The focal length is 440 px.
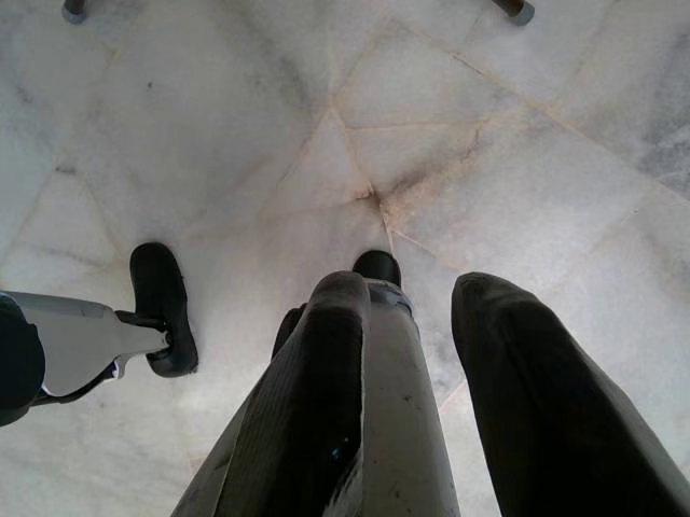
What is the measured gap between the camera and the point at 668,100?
57.8 centimetres

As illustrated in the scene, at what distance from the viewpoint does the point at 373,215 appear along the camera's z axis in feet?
2.010

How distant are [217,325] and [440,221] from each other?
357 mm

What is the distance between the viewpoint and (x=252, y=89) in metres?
0.616

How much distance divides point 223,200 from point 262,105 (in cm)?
14.7

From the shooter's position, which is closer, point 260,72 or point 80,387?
point 80,387

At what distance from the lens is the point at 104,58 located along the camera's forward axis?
0.628 meters

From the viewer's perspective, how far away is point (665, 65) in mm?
575

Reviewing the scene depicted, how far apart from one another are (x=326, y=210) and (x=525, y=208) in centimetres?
27.5

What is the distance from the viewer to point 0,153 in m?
0.654

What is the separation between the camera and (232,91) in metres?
0.618

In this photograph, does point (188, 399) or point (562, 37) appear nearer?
point (562, 37)

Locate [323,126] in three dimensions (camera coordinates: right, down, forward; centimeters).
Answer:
(-3.0, -18.0, 61.2)

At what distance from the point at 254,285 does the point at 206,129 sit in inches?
9.27

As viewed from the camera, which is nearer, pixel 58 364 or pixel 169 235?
pixel 58 364

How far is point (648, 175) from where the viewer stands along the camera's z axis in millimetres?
585

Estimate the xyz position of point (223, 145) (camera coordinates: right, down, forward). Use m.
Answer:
(-0.174, -0.156, 0.625)

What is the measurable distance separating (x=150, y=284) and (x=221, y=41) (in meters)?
0.360

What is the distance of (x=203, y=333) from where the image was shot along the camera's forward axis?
2.123 ft

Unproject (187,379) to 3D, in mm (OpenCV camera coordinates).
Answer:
(-237, 187, 654)

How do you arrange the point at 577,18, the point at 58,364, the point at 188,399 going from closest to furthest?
the point at 58,364 < the point at 577,18 < the point at 188,399

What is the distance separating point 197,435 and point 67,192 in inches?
16.34

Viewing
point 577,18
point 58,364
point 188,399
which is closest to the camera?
point 58,364
